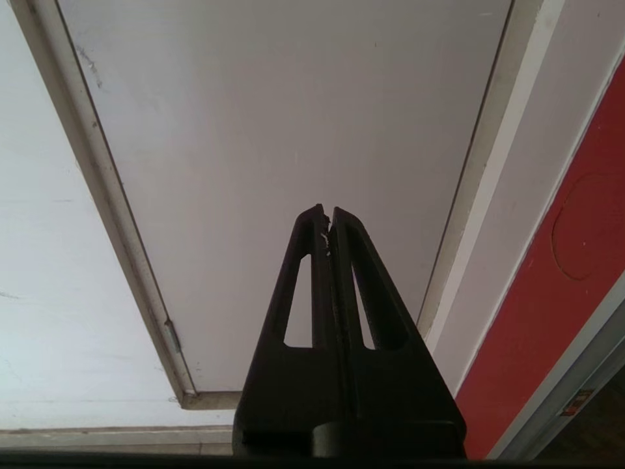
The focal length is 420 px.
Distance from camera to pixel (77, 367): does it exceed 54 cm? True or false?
True
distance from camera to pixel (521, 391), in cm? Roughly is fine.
70
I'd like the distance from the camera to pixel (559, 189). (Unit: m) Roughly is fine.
0.60
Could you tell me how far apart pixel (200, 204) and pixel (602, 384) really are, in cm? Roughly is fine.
63
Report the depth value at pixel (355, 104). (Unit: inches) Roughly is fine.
22
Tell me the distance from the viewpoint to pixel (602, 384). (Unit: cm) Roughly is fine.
61
